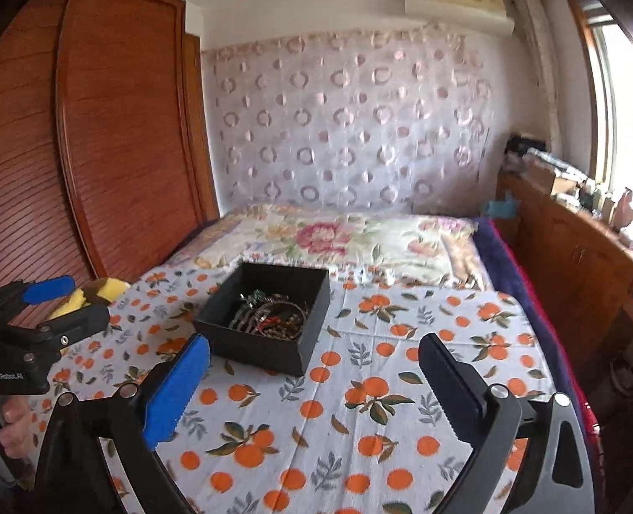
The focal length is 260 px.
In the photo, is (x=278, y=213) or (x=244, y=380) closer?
(x=244, y=380)

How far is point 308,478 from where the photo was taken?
0.497 ft

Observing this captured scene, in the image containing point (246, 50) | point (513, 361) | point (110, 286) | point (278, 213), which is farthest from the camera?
point (246, 50)

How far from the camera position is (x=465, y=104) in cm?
146.8

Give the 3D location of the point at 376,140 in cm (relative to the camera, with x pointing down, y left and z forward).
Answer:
(-89.4, -45.9, 181.1)

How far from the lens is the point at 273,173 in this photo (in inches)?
82.92

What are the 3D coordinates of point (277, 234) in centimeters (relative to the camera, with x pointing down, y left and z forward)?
(-10.6, 18.6, 121.7)

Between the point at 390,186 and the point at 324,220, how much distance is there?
0.924m

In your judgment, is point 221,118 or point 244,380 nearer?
point 244,380

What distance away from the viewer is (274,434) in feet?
0.624

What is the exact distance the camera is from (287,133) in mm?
1917

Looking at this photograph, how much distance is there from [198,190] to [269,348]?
4.241ft

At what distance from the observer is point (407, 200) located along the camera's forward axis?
1989 millimetres

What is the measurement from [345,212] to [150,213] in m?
0.987

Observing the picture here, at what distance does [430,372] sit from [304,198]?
2145 millimetres

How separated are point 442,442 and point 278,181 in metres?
2.171

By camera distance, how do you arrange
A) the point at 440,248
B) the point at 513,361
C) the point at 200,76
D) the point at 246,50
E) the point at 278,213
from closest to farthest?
the point at 513,361
the point at 440,248
the point at 278,213
the point at 246,50
the point at 200,76

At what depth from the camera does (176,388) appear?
75mm

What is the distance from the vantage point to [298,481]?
0.150 metres

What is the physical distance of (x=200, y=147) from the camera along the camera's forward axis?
76.92 inches

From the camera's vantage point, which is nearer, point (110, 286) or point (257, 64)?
point (110, 286)

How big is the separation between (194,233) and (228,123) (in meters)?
1.259

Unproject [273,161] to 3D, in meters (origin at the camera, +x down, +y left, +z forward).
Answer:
(-0.804, 0.363, 2.059)
